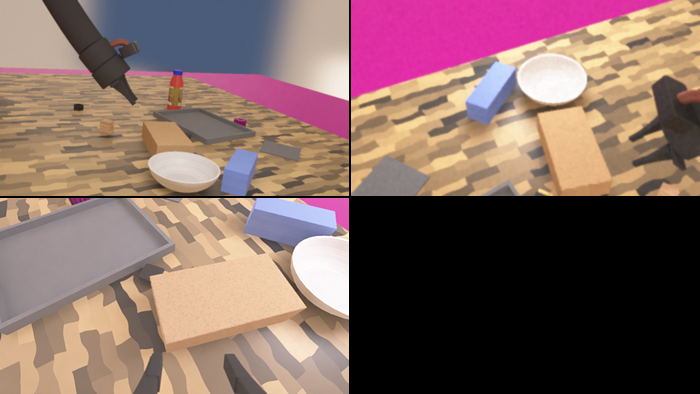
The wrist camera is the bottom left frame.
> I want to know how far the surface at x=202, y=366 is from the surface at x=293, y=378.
~92 millimeters.
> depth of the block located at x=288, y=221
~239 millimeters.
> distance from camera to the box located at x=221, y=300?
~169 millimeters.
